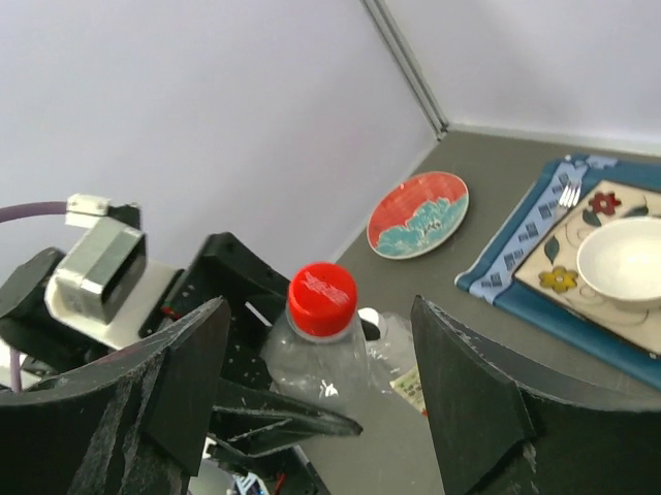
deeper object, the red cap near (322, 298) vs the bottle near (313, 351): the bottle
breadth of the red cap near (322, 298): 2.8 centimeters
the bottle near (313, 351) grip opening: 4.9 centimeters
